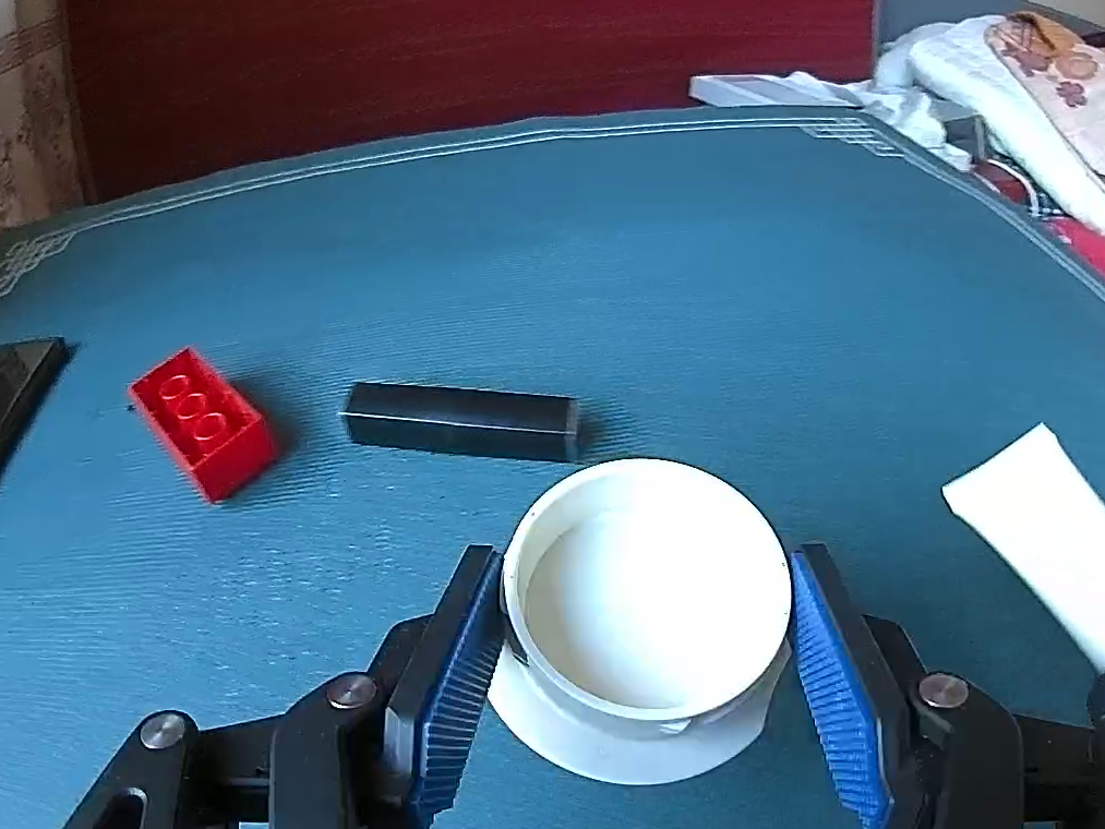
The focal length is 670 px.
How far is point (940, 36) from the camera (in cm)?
137.6
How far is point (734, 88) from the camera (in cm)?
112.7
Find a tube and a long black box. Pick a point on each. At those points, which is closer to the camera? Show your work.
Tube: at (1078, 547), depth ≈ 13.6 cm
Long black box: at (464, 421), depth ≈ 21.5 cm
Depths: 13.6 < 21.5
Closer to the camera: tube
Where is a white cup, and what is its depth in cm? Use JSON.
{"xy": [647, 607], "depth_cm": 11.6}
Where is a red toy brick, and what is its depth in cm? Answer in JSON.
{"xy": [205, 421], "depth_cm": 19.9}
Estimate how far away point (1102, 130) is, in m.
1.16
